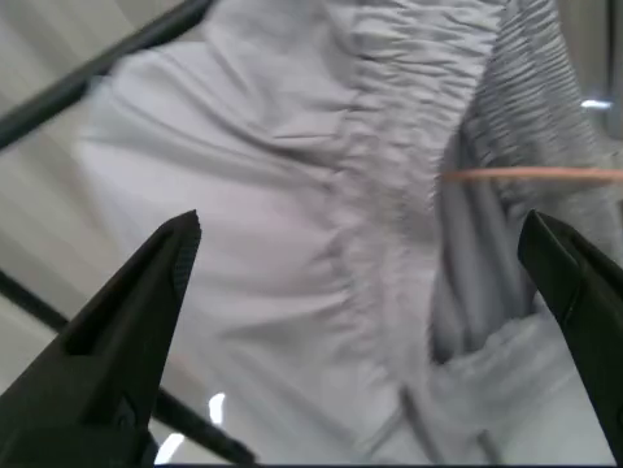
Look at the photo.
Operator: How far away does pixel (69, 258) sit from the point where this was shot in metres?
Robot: roughly 1.106 m
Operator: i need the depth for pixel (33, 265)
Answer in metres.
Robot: roughly 1.077 m
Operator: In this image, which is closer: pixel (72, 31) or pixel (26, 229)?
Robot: pixel (72, 31)
